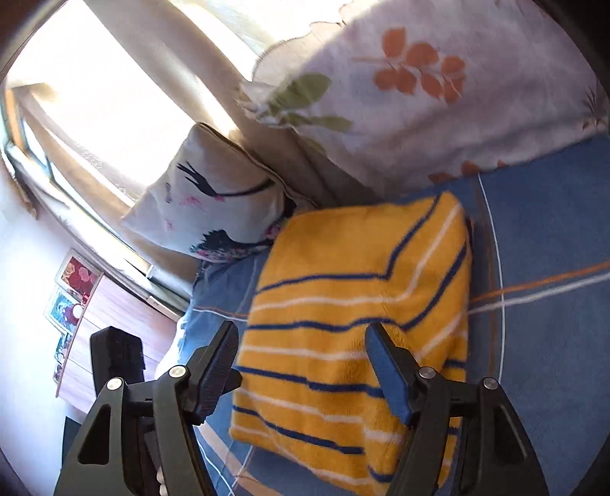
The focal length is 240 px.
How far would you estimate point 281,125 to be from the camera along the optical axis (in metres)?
0.242

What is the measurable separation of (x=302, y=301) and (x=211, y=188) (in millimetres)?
202

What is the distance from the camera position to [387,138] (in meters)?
0.207

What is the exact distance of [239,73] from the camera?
0.222 m

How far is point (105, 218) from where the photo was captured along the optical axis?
0.522m

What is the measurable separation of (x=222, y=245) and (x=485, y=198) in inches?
16.12

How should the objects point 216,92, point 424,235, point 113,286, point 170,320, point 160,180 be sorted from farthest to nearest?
1. point 170,320
2. point 113,286
3. point 160,180
4. point 216,92
5. point 424,235

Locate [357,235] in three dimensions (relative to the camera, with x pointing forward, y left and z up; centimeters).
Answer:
(19.5, -4.8, 2.2)

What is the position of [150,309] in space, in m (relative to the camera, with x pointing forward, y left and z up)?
(1.613, 1.225, -0.386)

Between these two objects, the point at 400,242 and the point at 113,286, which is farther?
the point at 113,286

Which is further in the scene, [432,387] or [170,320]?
[170,320]

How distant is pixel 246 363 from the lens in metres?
0.199

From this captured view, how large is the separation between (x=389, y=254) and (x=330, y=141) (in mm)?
160

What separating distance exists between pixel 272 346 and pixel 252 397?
51 mm

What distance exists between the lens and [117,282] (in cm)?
146.5

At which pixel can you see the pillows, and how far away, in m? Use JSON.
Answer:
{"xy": [438, 99], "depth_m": 0.141}

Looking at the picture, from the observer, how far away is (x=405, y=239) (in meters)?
0.161

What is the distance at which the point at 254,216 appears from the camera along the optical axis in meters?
0.353
